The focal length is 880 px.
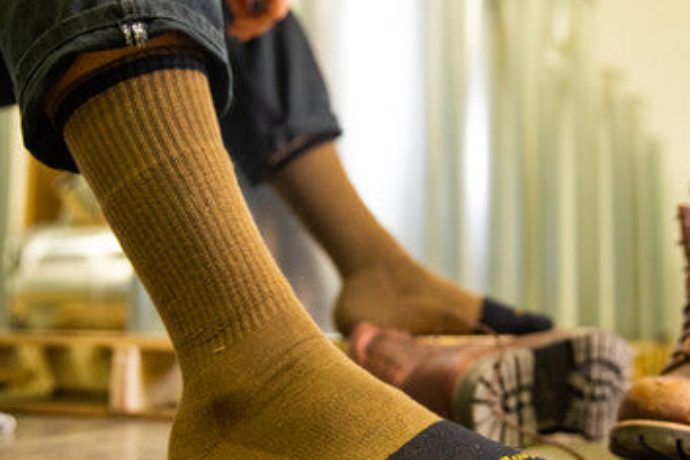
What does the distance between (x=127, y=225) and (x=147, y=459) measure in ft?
1.14

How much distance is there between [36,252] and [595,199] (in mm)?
1829

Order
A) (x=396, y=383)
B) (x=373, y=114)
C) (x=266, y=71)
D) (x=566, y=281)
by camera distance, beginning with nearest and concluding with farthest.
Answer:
(x=396, y=383), (x=266, y=71), (x=373, y=114), (x=566, y=281)

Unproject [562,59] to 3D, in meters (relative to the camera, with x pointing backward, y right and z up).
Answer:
(-2.57, 0.64, 0.50)

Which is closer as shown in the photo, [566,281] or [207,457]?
[207,457]

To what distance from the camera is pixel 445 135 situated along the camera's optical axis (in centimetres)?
129

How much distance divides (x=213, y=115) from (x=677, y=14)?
9.76ft

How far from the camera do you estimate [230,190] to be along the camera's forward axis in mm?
491

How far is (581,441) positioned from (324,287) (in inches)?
13.7

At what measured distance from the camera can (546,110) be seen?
2065 millimetres

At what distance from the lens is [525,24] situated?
5.02 ft

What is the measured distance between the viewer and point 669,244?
3.47m

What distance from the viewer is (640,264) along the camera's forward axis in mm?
3301

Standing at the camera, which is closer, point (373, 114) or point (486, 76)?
point (373, 114)

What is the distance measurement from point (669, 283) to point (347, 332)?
2726 millimetres

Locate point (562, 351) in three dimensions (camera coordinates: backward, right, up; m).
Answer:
(-0.83, 0.21, -0.12)

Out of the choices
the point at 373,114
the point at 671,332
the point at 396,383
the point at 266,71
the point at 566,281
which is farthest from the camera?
the point at 671,332

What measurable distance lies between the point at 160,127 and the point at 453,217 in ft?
2.71

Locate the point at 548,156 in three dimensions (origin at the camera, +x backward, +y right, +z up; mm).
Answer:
(-2044, 478, 171)

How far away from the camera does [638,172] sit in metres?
3.43

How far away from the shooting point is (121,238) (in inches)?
19.5

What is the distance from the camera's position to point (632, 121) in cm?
337

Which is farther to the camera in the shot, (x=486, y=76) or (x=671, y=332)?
(x=671, y=332)
